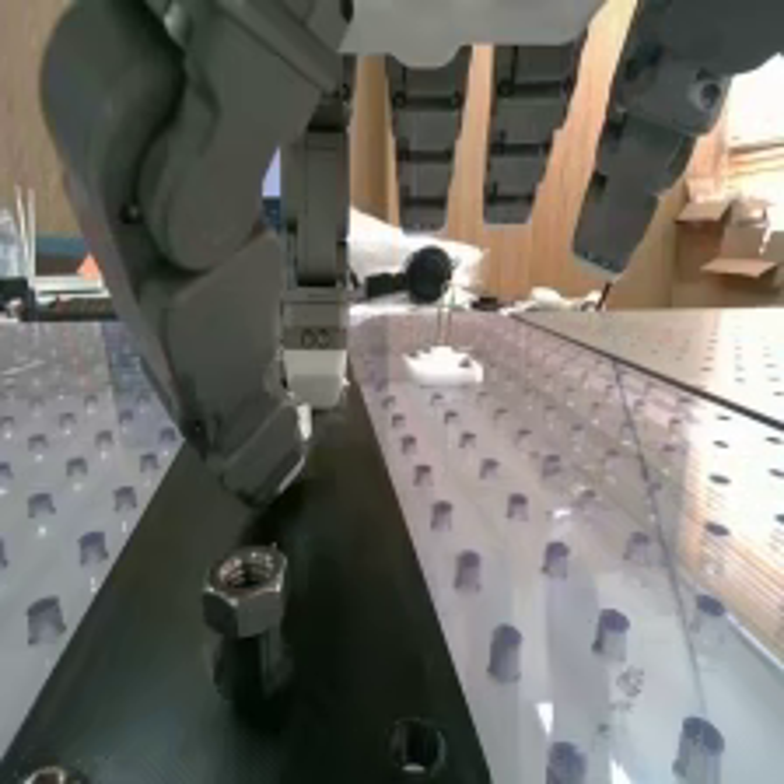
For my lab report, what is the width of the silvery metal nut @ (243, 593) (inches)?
0.5 in
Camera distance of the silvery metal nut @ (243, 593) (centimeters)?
7.6 cm
